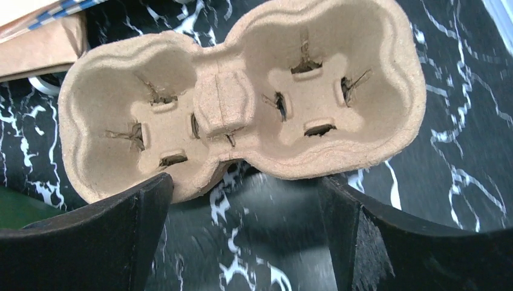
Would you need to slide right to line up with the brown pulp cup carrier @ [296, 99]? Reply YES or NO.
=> YES
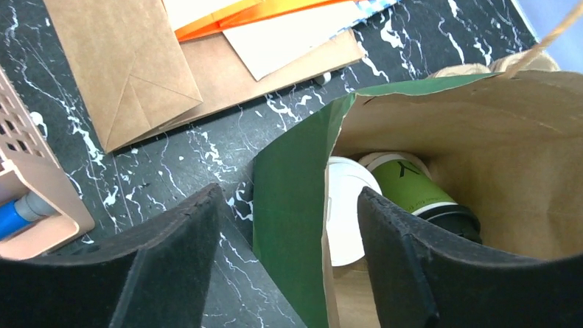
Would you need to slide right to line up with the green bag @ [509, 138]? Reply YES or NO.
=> YES
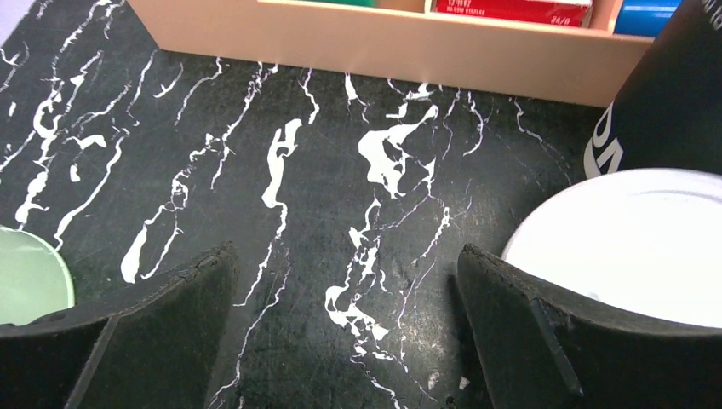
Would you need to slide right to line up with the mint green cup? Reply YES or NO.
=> NO
